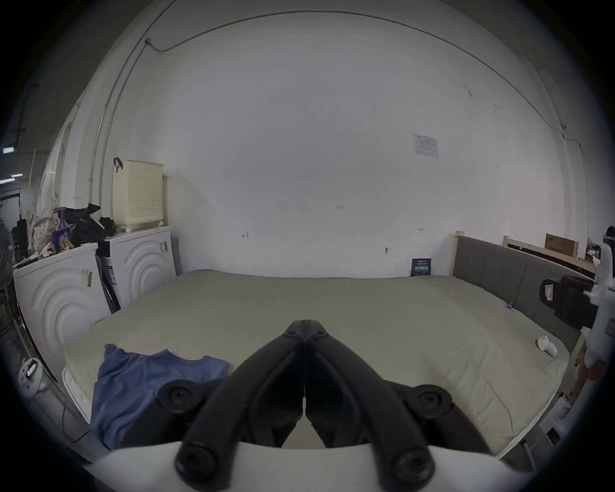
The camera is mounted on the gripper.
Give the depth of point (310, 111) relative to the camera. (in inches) Roughly 40.4 in
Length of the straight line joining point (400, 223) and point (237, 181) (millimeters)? Roughly 1168 mm
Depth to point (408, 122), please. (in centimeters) Roughly 100.1 cm
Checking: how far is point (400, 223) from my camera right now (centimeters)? Roughly 115.2 cm
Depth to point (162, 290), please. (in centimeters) Roughly 82.5 cm
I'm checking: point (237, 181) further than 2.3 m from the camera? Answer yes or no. No
